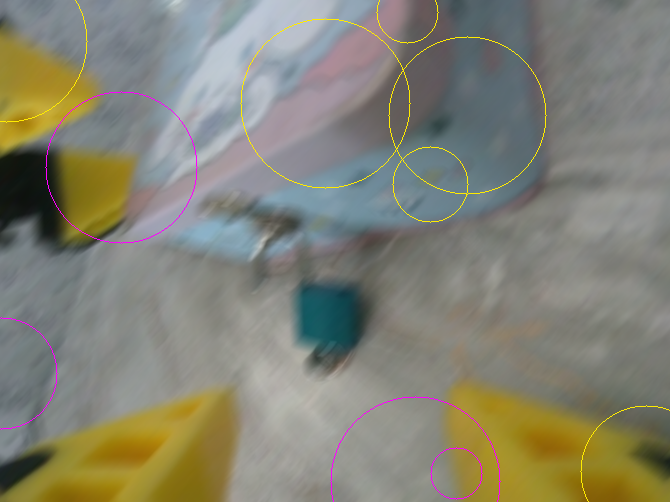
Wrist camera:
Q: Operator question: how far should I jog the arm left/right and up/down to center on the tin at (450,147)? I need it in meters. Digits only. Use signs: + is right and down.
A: (0.028, -0.052)
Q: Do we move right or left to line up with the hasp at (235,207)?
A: left
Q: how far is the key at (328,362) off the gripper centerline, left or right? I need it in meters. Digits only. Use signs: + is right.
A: -0.004
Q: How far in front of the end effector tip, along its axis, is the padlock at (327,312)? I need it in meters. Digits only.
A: 0.060
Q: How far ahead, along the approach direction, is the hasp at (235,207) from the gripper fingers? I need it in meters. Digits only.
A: 0.066
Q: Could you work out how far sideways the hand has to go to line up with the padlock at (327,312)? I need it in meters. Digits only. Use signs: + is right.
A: -0.004
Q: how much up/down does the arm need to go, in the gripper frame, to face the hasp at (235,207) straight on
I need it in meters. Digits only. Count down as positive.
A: -0.025
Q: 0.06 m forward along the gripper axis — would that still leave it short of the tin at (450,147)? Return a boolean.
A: false
